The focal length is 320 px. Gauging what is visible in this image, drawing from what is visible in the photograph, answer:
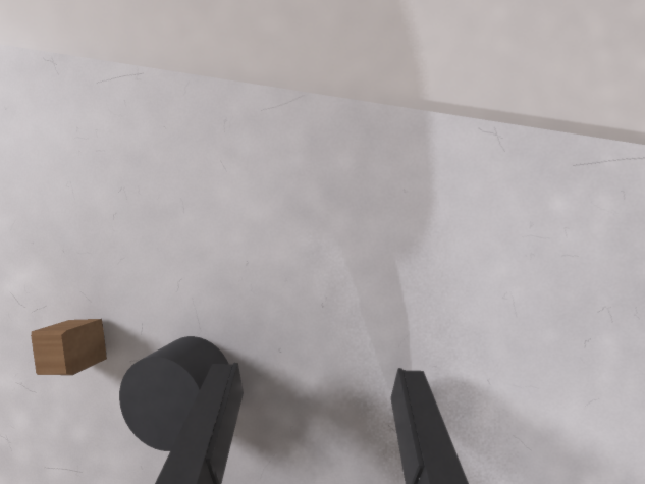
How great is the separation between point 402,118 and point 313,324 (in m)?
0.080

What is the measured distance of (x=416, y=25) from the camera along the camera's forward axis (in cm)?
10.9

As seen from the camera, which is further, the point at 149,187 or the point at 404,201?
the point at 149,187

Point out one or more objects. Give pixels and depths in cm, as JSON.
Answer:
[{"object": "cap", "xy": [165, 389], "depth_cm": 11.2}, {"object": "cube", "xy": [68, 346], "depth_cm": 12.5}]

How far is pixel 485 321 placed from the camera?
0.353 ft

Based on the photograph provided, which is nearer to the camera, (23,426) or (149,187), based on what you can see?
(149,187)

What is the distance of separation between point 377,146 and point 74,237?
0.135 m

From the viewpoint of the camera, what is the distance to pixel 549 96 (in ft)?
0.334

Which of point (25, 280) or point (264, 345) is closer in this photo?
point (264, 345)

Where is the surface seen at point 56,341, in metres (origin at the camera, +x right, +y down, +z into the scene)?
(-0.103, 0.039, 0.124)

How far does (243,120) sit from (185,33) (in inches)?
1.73

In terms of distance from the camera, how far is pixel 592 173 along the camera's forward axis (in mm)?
98

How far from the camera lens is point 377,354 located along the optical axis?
0.381ft

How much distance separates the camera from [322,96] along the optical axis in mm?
114

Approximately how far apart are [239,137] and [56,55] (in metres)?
0.093

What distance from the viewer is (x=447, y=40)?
0.107 meters

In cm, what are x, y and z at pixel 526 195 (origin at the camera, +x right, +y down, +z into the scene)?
(6.5, -1.5, 10.3)

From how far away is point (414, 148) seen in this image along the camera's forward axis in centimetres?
10.9
